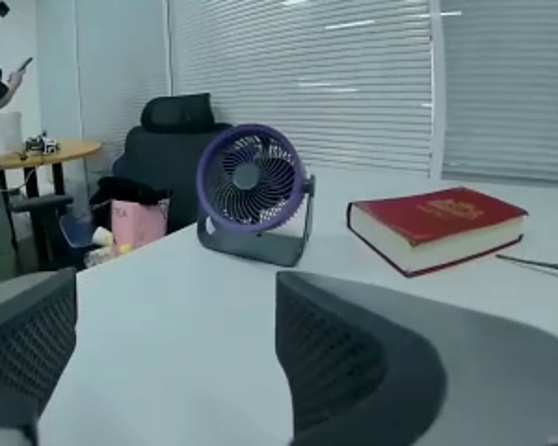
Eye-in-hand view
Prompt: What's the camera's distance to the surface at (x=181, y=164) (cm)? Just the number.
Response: 103.3

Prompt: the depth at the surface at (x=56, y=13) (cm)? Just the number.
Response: 146.3

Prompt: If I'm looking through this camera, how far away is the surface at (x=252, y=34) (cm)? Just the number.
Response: 93.4

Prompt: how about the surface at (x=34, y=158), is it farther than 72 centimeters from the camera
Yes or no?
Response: Yes

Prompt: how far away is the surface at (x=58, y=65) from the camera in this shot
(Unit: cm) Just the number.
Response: 166.6

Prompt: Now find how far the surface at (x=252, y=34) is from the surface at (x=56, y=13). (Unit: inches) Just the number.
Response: 85.9

